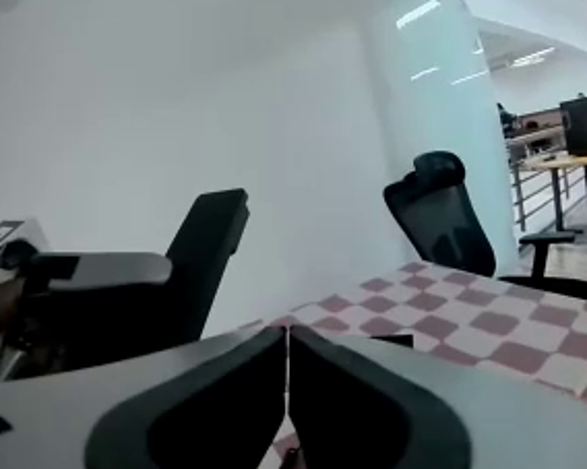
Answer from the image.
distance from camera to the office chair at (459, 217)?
4.2 feet.
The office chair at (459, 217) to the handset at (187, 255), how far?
4.4 feet.
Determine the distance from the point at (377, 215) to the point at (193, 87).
3.5 feet.
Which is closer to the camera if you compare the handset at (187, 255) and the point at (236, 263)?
The handset at (187, 255).
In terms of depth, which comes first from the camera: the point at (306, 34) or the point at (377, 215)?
The point at (306, 34).
